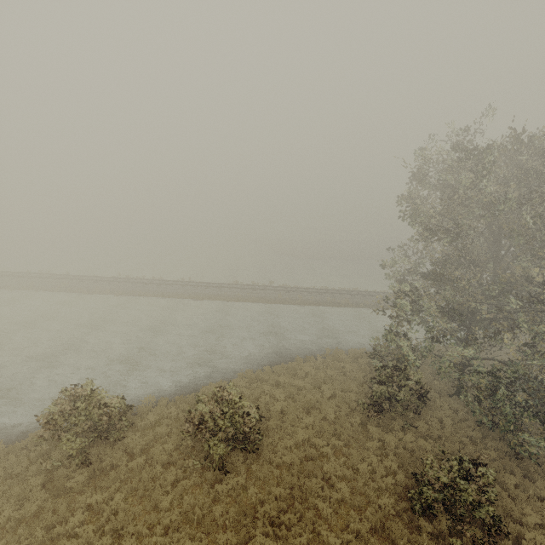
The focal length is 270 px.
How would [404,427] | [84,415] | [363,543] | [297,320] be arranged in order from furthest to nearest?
[297,320] > [404,427] > [84,415] > [363,543]

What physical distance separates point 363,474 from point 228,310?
2015 centimetres

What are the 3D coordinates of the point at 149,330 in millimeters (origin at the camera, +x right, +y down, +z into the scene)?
(-10414, 4937, 23062)

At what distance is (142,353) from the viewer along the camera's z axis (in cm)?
1941

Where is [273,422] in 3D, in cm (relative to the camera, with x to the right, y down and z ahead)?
(6, 728, 1320)

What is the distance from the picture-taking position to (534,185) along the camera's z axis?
11297 millimetres

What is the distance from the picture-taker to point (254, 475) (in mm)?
10812

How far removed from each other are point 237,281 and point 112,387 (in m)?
22.6

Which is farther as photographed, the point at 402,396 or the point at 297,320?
the point at 297,320

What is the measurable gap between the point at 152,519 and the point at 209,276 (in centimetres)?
3493

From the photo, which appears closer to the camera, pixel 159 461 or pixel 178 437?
pixel 159 461

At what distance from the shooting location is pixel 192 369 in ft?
58.7

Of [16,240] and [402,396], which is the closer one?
[402,396]

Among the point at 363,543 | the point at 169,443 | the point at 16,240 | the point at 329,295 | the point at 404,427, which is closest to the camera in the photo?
the point at 363,543

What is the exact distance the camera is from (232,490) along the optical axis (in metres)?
10.3

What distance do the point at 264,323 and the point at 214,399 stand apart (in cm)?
1488

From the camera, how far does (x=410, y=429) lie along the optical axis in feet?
44.8

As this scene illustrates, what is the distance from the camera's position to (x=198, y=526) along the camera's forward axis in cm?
900

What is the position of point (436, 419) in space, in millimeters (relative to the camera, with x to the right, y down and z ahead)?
(8690, 7787, 14445)

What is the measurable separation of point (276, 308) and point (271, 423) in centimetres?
1770
